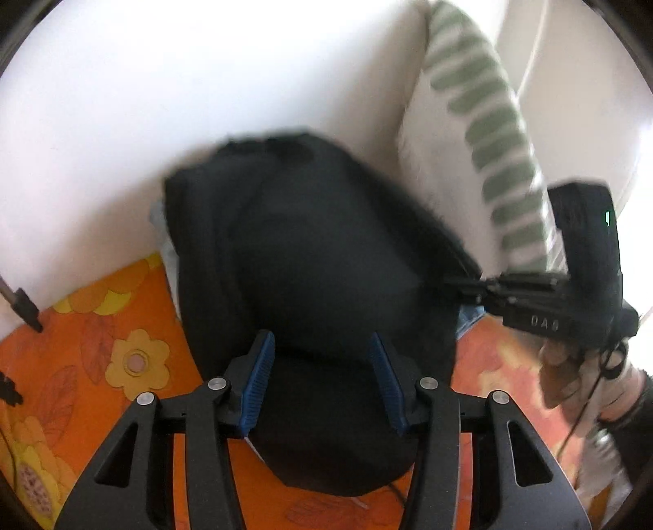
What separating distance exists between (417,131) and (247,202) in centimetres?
31.4

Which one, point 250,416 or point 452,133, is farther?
point 452,133

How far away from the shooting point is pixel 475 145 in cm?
28.0

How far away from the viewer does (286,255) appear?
14.8 centimetres

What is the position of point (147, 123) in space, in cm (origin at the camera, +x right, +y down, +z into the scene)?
(-15.2, -12.7, 14.9)

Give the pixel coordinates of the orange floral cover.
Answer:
(102, 351)

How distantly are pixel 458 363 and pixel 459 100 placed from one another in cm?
35.1

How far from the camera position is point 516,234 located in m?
0.294

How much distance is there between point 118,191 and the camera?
0.550ft

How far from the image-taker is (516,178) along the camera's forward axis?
262mm

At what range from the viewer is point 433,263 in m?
0.190

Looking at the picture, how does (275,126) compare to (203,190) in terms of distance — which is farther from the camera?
(275,126)

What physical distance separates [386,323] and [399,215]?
9.8 centimetres

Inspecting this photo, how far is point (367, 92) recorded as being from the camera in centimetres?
29.9

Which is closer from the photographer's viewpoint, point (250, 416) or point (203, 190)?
point (250, 416)

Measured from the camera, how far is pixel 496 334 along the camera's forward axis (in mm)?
271

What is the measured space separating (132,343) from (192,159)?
18.3 cm

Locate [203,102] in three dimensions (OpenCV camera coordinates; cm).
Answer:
(-11.1, -15.6, 17.5)

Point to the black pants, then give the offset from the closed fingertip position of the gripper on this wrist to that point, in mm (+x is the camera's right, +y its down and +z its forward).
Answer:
(310, 261), offset (-7, -40, 20)
